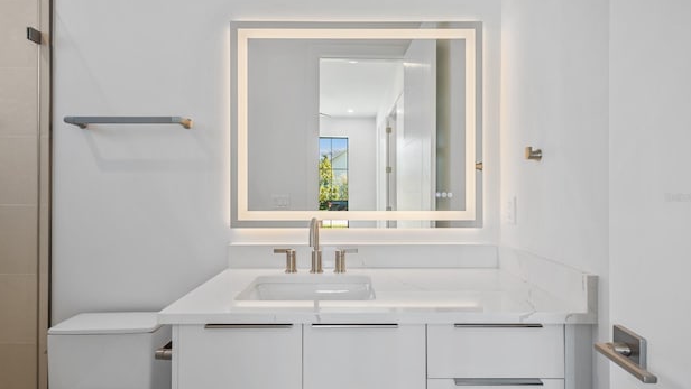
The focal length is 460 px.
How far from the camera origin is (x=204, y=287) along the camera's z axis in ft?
5.22

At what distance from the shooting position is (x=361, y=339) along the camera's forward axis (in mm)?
1243

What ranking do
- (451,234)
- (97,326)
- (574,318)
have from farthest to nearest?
1. (451,234)
2. (97,326)
3. (574,318)

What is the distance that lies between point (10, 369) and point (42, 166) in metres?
0.84

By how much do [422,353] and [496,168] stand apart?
1.04 meters

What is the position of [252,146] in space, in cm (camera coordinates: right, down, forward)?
(-40, -21, 199)

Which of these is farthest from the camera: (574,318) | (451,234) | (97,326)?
(451,234)

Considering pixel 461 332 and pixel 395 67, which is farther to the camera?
pixel 395 67

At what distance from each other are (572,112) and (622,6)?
57cm

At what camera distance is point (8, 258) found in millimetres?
1912

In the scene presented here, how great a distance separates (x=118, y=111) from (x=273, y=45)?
0.72 metres

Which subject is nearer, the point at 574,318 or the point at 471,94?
the point at 574,318

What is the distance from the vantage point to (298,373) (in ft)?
4.06

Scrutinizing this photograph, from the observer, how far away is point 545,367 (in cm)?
125

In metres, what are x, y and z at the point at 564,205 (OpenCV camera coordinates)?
(0.66, 0.03, 1.39)

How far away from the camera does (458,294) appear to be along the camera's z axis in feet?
4.86

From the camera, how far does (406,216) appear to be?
2009 millimetres

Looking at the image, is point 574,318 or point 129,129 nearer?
point 574,318

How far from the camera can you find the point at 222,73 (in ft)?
6.53

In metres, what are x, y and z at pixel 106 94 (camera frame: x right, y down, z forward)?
(-1.02, -0.42, 1.98)

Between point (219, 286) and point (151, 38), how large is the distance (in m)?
1.12

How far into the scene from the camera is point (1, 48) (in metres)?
1.91

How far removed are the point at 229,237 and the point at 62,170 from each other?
2.48 ft
